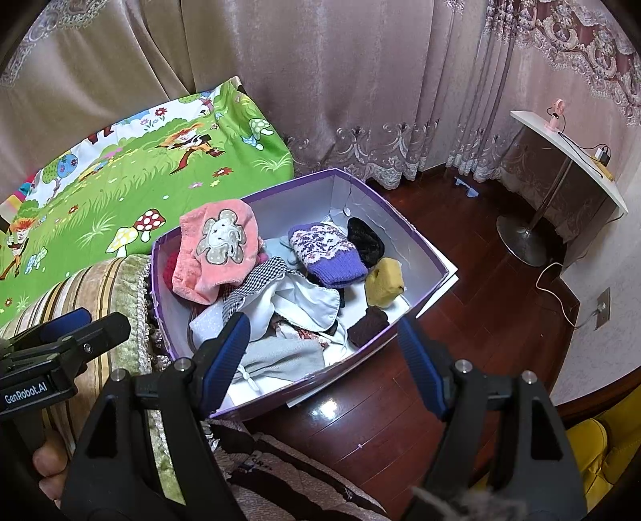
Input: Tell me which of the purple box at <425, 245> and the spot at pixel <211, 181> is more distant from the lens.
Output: the spot at pixel <211, 181>
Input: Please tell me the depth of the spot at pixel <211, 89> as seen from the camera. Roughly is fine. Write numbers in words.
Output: twenty-five inches
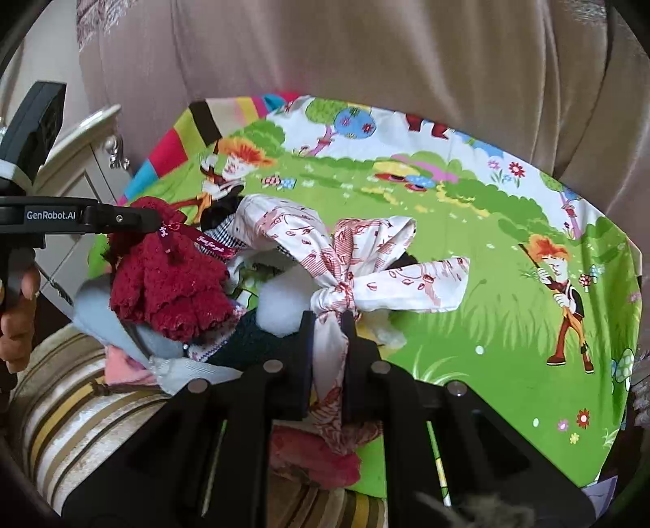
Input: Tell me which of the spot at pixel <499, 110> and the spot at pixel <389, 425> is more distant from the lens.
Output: the spot at pixel <499, 110>
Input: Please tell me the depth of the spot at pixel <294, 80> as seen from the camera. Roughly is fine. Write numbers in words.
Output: twenty inches
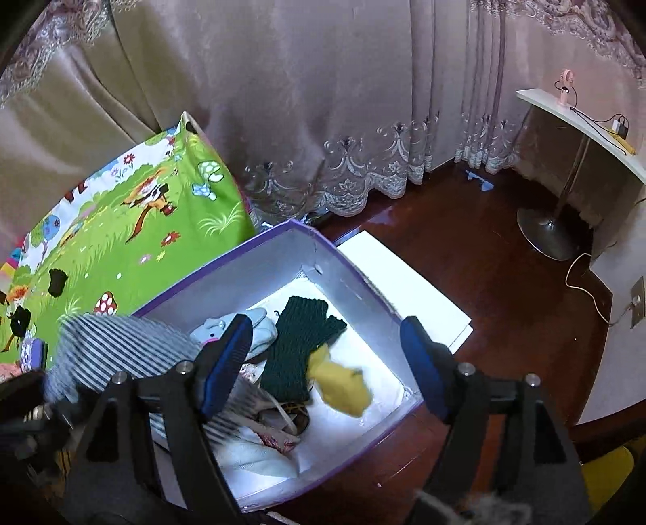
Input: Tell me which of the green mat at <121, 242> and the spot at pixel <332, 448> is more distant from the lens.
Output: the green mat at <121, 242>
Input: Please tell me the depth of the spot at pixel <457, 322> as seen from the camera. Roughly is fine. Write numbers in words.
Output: twelve inches
